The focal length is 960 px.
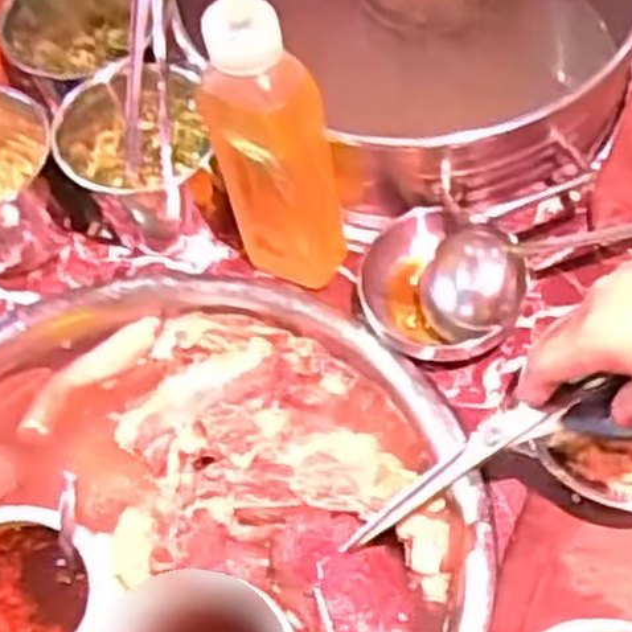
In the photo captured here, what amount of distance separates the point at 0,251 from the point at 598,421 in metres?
0.475

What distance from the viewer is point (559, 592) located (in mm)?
562

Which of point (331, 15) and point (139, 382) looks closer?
point (139, 382)

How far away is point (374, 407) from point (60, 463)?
221 mm

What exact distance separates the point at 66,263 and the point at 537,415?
398 mm

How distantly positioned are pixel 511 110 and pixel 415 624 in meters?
0.527

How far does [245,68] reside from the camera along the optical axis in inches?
22.99

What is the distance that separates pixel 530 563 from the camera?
0.572 meters

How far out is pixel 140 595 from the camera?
58.9cm

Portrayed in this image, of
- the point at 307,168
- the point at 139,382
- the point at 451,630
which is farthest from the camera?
the point at 139,382

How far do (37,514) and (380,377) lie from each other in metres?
0.241

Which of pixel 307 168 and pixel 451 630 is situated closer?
pixel 451 630

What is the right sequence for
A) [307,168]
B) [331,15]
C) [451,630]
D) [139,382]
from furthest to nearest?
[331,15], [139,382], [307,168], [451,630]

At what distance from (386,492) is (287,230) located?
0.705ft

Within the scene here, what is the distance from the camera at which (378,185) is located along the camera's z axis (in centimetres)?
74.2

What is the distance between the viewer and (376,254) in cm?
69.5

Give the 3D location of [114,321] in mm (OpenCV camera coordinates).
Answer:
(-144, 8, 744)

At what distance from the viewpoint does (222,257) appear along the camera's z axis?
75.7 centimetres

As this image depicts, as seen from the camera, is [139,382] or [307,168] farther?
[139,382]

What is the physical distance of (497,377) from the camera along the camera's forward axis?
0.665 meters

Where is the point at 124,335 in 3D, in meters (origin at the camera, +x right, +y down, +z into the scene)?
(-0.135, 0.018, 0.736)

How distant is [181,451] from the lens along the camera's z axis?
657 mm

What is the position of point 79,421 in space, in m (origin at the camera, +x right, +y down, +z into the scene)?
(-0.164, 0.077, 0.711)
